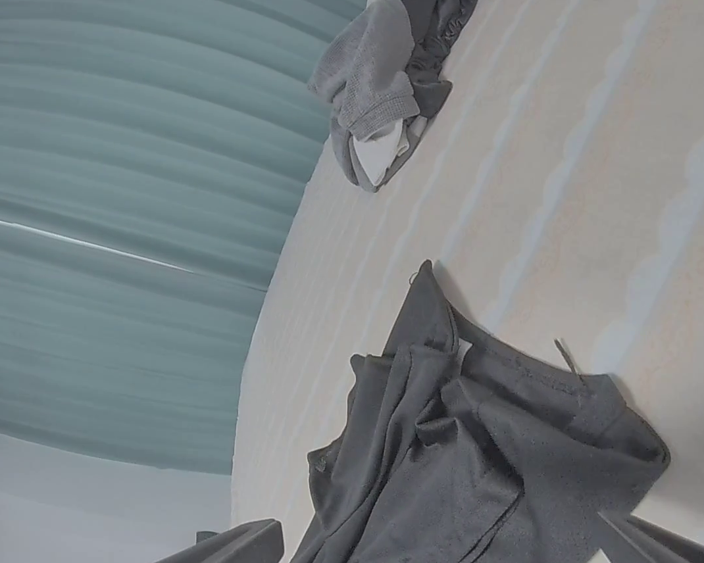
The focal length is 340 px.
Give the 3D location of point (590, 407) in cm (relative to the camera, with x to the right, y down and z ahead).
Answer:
(9.4, 4.8, 10.7)

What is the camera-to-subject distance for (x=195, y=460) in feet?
7.215

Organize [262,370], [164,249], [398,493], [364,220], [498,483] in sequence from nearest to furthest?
1. [498,483]
2. [398,493]
3. [364,220]
4. [262,370]
5. [164,249]

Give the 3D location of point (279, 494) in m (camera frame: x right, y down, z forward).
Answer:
(-0.138, 0.352, 0.513)

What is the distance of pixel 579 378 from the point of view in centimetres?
11.8

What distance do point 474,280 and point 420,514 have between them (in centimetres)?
15.3

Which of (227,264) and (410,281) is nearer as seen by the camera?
(410,281)

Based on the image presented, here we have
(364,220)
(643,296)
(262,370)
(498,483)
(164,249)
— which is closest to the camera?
(643,296)

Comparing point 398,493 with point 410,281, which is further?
point 410,281

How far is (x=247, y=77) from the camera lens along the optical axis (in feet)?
4.391

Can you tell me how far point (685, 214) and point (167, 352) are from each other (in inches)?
82.93

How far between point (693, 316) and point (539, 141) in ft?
0.491

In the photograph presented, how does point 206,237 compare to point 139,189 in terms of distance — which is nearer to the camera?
point 139,189

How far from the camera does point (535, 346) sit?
146 mm

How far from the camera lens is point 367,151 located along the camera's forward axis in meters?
0.413

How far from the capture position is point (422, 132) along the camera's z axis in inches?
14.97

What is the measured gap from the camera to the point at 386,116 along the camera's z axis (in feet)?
1.148

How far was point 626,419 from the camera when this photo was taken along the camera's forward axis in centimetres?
8.8

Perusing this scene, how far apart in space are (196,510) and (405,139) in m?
2.689

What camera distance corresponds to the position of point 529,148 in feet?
0.651

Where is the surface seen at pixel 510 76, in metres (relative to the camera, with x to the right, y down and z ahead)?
(0.121, -0.176, 0.248)

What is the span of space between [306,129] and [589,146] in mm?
1505

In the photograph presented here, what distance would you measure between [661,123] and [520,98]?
130 mm
